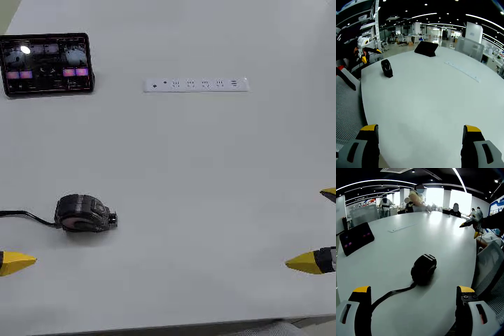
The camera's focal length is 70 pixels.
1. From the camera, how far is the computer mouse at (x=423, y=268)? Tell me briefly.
From the viewpoint of this photo, the computer mouse at (x=423, y=268) is 7.4 inches away.
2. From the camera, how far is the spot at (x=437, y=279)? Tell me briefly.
From the viewpoint of this photo, the spot at (x=437, y=279) is 9.5 inches away.
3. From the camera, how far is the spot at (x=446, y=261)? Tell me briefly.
From the viewpoint of this photo, the spot at (x=446, y=261) is 12.4 inches away.
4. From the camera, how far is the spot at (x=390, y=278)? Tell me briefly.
From the viewpoint of this photo, the spot at (x=390, y=278) is 9.0 inches away.
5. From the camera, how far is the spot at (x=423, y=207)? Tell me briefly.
From the viewpoint of this photo, the spot at (x=423, y=207) is 60.1 inches away.
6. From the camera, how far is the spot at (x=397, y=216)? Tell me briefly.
From the viewpoint of this photo, the spot at (x=397, y=216) is 39.4 inches away.
